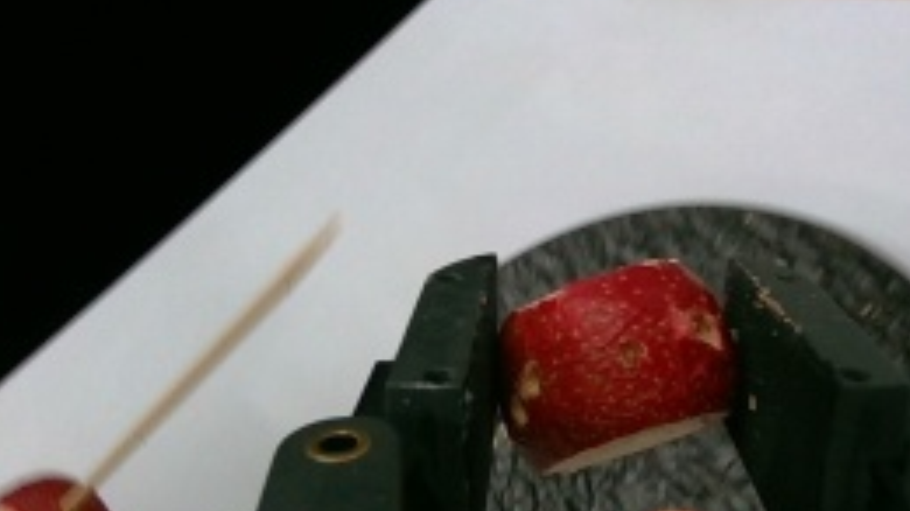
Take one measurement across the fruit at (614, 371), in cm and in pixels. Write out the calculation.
True span ≈ 2.0 cm
Opposite edges: (585, 282), (640, 448)
Span in pixels = √((640 - 585)² + (448 - 282)²) = 175 px
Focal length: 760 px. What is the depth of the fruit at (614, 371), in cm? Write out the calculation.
Depth = focal length · true span / span in pixels = 760 · 2.0 / 175 = 8.7 cm
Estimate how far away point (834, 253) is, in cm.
23.4
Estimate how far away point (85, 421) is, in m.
0.410
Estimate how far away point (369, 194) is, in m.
0.434
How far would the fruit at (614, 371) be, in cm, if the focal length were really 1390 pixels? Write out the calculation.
Depth = focal length · true span / span in pixels = 1390 · 2.0 / 175 = 15.9 cm
